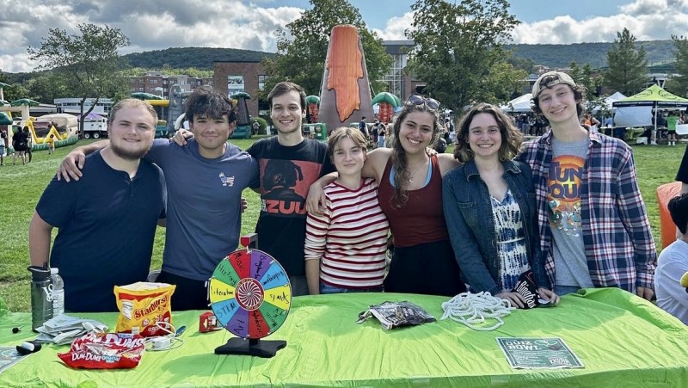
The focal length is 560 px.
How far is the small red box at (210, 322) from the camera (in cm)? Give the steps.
Endpoints: (198, 327), (222, 327)
True span ≈ 10.6 cm
Span in pixels = 222 − 198 = 24 px
Distance = focal length × true span / span in pixels = 560 × 10.6 / 24 = 247.3 cm
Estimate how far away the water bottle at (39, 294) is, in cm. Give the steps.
Endpoints: (36, 266), (40, 326)
True span ≈ 27.3 cm
Span in pixels = √((40 − 36)² + (326 − 266)²) = 60 px
Distance = focal length × true span / span in pixels = 560 × 27.3 / 60 = 254.8 cm
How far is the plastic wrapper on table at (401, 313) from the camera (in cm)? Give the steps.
Endpoints: (355, 322), (426, 311)
True span ≈ 32.8 cm
Span in pixels = √((426 − 355)² + (322 − 311)²) = 72 px
Distance = focal length × true span / span in pixels = 560 × 32.8 / 72 = 255.1 cm
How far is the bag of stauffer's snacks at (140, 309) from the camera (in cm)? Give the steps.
Endpoints: (113, 289), (175, 289)
True span ≈ 26.6 cm
Span in pixels = 175 − 113 = 62 px
Distance = focal length × true span / span in pixels = 560 × 26.6 / 62 = 240.3 cm
